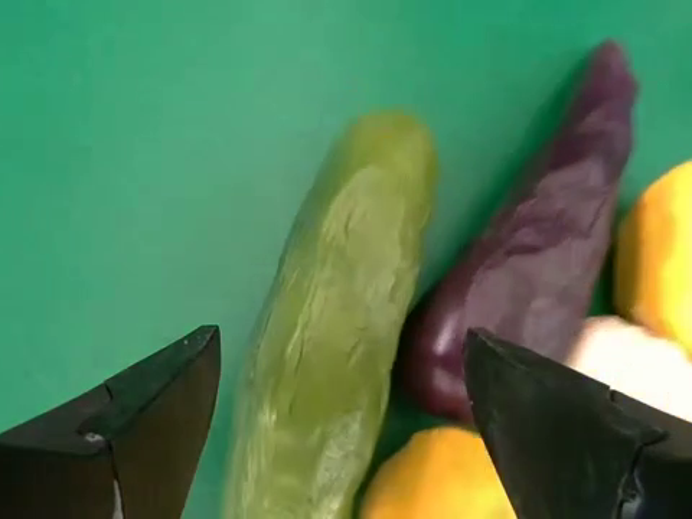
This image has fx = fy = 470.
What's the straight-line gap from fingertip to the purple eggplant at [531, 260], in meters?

I estimate 0.067 meters.

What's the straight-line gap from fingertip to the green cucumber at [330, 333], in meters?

I estimate 0.014 meters.

